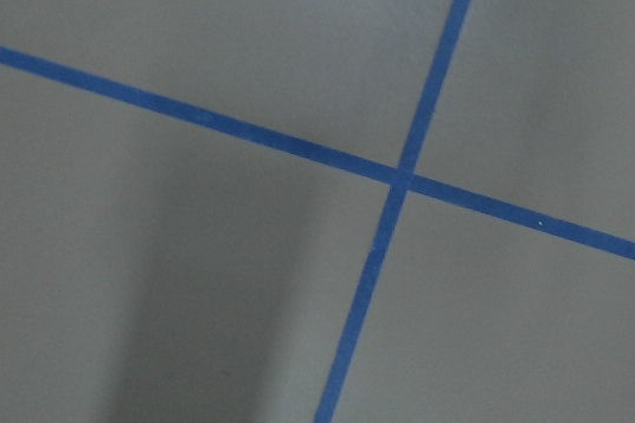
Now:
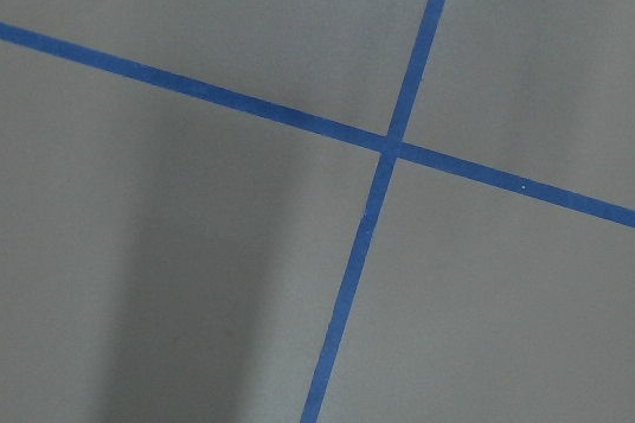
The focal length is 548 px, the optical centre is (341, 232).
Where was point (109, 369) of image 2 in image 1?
[46, 358]
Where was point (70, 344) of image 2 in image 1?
[3, 330]
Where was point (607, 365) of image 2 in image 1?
[615, 355]
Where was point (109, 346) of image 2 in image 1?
[45, 333]
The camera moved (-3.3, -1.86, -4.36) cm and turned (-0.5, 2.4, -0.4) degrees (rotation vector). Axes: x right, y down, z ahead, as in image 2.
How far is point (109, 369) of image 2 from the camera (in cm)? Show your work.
Match in image 1: (46, 358)
Lens distortion: small
With the camera's turn undone = (46, 358) rotated by (0.5, -2.4, 0.4) degrees = (15, 354)
Shift in x = 15 - 109 = -94 px
Pixels from centre = 15 - 341 = -326 px
Depth = (focal length * move right - pixels from centre * move ahead) / shift = (548 * (-3.3) - (-326) * (-4.36)) / (-94) = (-1808.4 - 1421.36) / (-94) = -3229.76 / (-94) = 34.4 cm
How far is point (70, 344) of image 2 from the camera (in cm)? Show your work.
Match in image 1: (3, 330)
Lens distortion: small
With the camera's turn undone = (3, 330) rotated by (0.5, -2.4, 0.4) degrees = (-30, 325)
Shift in x = -30 - 70 = -100 px
Pixels from centre = -30 - 341 = -371 px
Depth = (focal length * move right - pixels from centre * move ahead) / shift = (548 * (-3.3) - (-371) * (-4.36)) / (-100) = (-1808.4 - 1617.56) / (-100) = -3425.96 / (-100) = 34.3 cm
